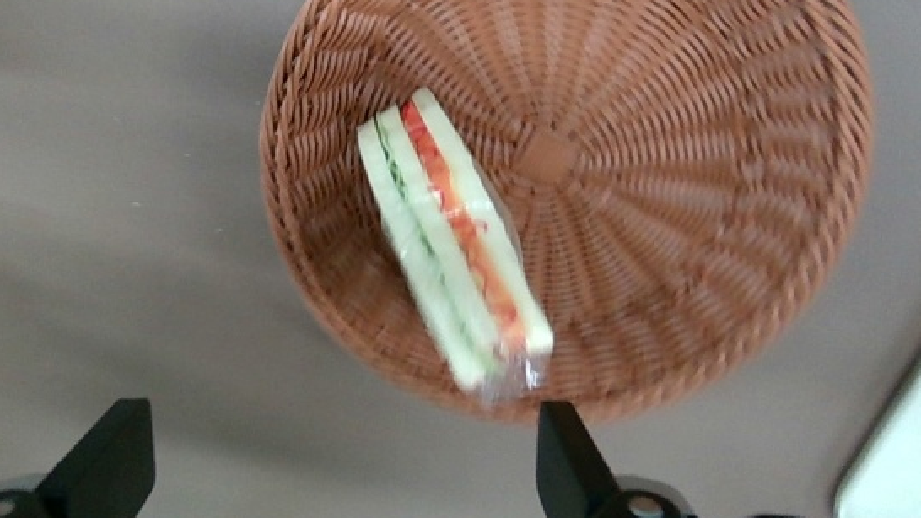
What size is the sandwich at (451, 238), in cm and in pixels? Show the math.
Physical span ≈ 15.8 cm
Edge pixels: (394, 106), (520, 395)
Span in pixels = √((520 - 394)² + (395 - 106)²) = 315 px
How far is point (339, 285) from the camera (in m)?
0.364
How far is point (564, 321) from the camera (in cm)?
39.1
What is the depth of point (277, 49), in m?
0.360
